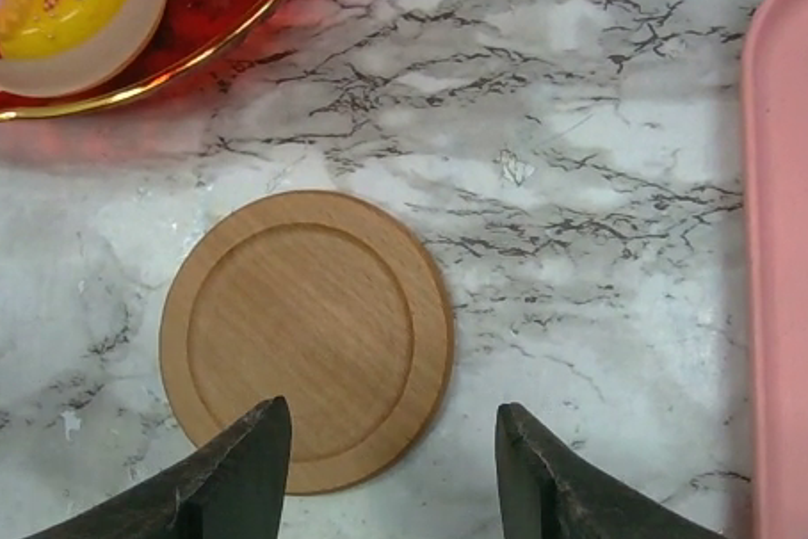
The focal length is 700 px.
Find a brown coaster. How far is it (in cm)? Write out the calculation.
Location: (310, 299)
Endpoints: (180, 272), (438, 404)
Apparent size = √((438 − 180)² + (404 − 272)²) = 290 px
True size ≈ 8.9 cm
Depth = focal length × true size / apparent size = 700 × 8.9 / 290 = 21.5 cm
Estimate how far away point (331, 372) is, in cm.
20.5
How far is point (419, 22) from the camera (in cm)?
21.3
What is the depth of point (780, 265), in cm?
18.6
